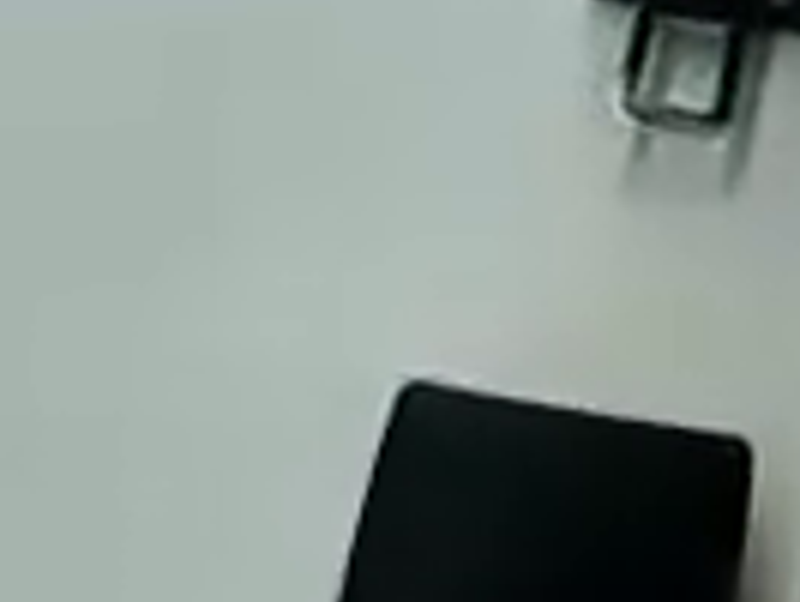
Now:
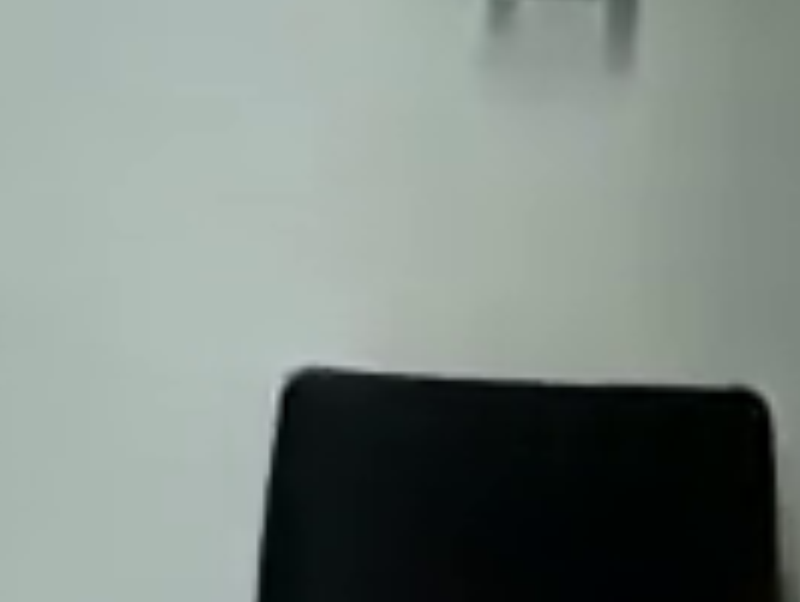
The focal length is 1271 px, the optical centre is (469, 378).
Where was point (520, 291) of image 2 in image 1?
[608, 356]
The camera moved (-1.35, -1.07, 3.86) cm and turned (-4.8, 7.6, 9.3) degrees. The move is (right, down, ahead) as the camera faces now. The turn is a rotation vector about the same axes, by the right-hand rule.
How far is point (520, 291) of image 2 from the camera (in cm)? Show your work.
Same point in image 1: (608, 356)
Lens distortion: small
With the camera's turn undone = (608, 356) rotated by (4.8, -7.6, -9.3) degrees = (426, 241)
Disparity in x = 426 - 520 = -94 px
Pixels from centre = 426 - 469 = -43 px
Depth = (focal length · move right - pixels from centre · move ahead) / disparity = (1271 · (-1.35) - (-43) · 3.86) / (-94) = (-1715.85 - (-165.98)) / (-94) = -1549.87 / (-94) = 16.5 cm
